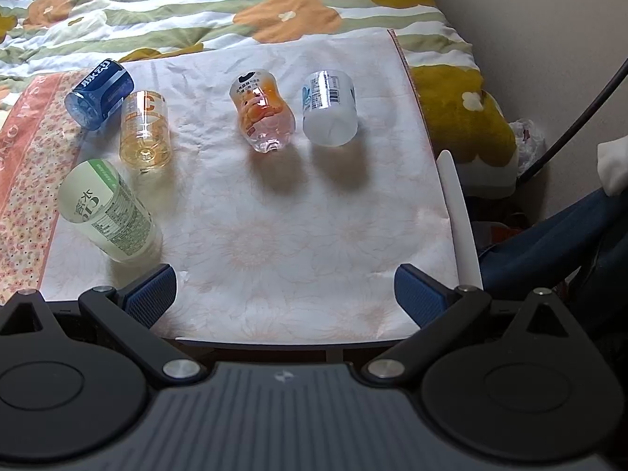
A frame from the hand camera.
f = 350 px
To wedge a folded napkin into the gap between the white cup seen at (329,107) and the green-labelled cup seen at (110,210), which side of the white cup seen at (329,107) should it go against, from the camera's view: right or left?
Left

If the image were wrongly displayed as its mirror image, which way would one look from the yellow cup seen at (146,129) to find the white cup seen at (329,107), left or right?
Left

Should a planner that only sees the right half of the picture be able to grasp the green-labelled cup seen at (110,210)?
No

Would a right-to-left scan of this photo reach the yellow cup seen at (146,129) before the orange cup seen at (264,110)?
No

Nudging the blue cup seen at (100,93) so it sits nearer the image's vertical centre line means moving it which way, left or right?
Right

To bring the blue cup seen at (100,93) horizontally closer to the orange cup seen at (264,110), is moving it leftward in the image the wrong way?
Yes

